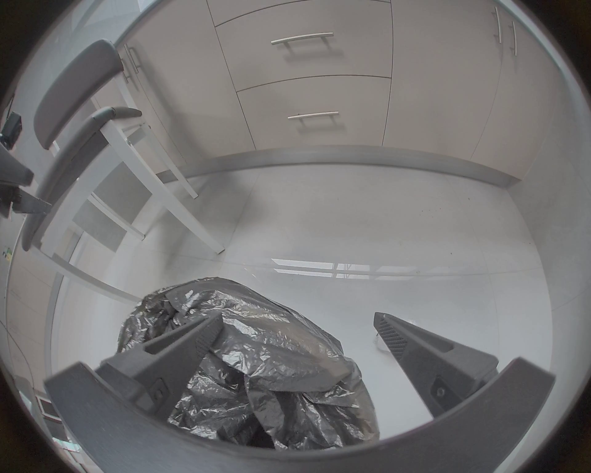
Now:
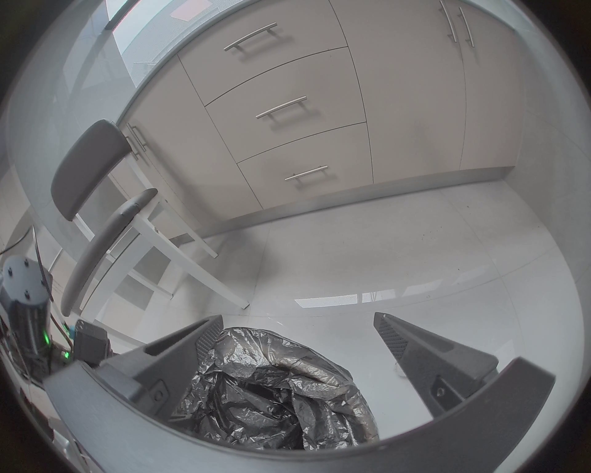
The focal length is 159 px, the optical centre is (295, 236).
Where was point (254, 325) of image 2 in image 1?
[229, 275]
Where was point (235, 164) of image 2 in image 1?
[235, 93]
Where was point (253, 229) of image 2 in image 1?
[241, 173]
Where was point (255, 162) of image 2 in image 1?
[258, 93]
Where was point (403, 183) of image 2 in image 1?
[411, 157]
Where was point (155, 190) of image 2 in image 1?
[139, 112]
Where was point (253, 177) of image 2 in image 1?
[251, 111]
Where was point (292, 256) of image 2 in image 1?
[279, 205]
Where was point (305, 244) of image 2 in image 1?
[296, 194]
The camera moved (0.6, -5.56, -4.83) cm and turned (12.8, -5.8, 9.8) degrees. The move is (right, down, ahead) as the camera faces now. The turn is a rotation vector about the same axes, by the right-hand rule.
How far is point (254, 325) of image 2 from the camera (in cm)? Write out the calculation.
In image 1: (229, 275)
Lens distortion: too large to triangulate
Depth ≈ 45.2 cm
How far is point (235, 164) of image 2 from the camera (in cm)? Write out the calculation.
In image 1: (235, 93)
Lens distortion: too large to triangulate
Depth ≈ 53.2 cm
